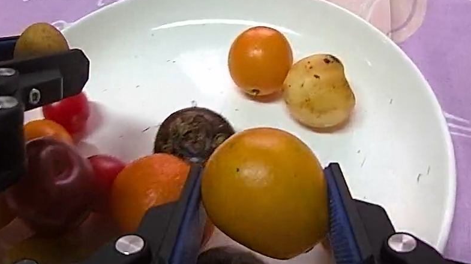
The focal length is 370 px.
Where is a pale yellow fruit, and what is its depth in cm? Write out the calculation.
Location: (317, 94)
Edge pixels: (304, 58), (331, 129)
Size in the image = sqrt((331 - 304)**2 + (129 - 58)**2) = 76 px
True size ~ 3.9 cm
Distance from the camera = focal length * true size / size in the image = 370 * 3.9 / 76 = 19.0 cm
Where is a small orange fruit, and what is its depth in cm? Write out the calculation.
Location: (260, 54)
Edge pixels: (245, 92), (273, 28)
Size in the image = sqrt((273 - 245)**2 + (92 - 28)**2) = 70 px
True size ~ 3.9 cm
Distance from the camera = focal length * true size / size in the image = 370 * 3.9 / 70 = 20.6 cm
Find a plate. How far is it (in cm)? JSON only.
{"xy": [157, 48], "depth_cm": 24.6}
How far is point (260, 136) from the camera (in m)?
0.111
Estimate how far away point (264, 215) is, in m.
0.098
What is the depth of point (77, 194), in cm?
12.1
